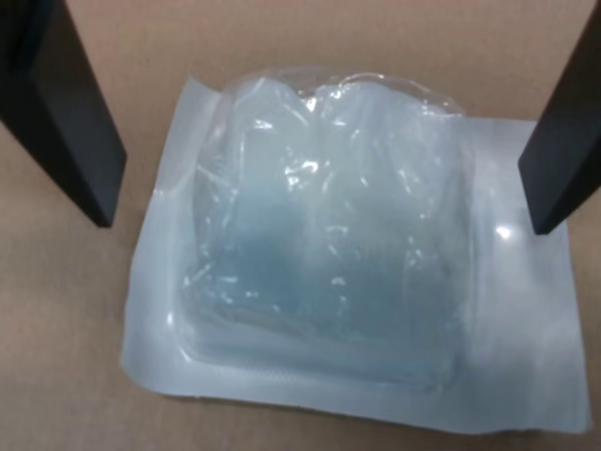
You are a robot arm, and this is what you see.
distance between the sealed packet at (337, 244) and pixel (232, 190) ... 20 mm
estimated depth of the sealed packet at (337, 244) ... 95 mm
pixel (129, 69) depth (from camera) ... 147 mm
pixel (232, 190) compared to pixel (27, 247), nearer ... pixel (232, 190)
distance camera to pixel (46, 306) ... 117 mm
